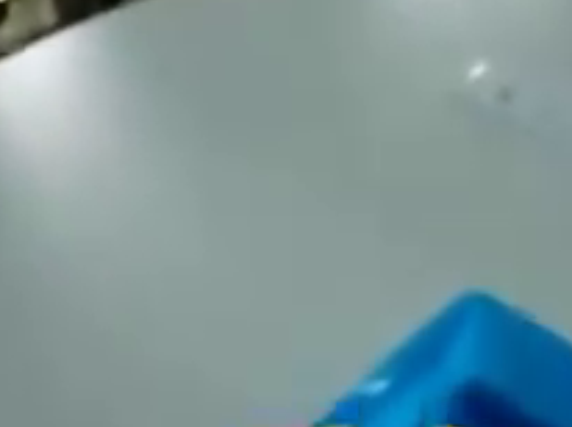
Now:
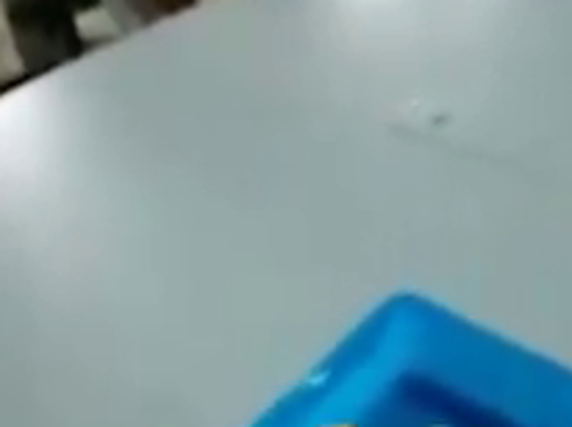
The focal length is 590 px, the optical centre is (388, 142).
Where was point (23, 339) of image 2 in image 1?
[35, 314]
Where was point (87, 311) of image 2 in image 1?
[107, 287]
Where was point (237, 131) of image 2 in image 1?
[282, 95]
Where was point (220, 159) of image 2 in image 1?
[263, 124]
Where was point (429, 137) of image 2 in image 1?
[490, 113]
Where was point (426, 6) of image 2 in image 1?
out of view
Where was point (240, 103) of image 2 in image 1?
[285, 66]
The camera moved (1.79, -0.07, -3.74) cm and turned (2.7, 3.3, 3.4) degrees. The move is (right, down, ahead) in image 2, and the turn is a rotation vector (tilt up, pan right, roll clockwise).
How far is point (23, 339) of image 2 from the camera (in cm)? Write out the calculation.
In image 1: (35, 314)
Lens distortion: too large to triangulate
Depth by eye ≈ 30.5 cm
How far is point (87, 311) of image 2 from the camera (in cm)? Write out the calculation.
In image 1: (107, 287)
Lens distortion: too large to triangulate
Depth by eye ≈ 32.6 cm
